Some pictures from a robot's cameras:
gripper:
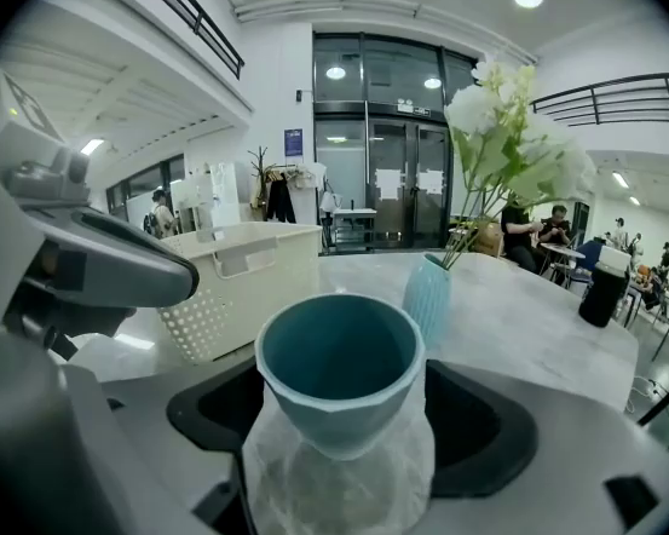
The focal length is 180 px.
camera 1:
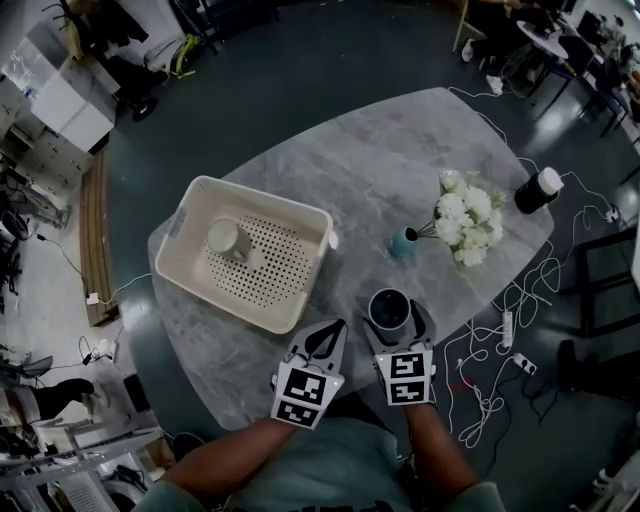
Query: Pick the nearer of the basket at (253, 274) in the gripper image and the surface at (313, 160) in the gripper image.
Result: the basket at (253, 274) in the gripper image
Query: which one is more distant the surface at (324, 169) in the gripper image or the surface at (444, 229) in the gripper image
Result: the surface at (444, 229) in the gripper image
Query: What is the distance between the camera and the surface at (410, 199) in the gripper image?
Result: about 3.10 meters
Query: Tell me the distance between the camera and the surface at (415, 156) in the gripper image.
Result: about 2.85 meters
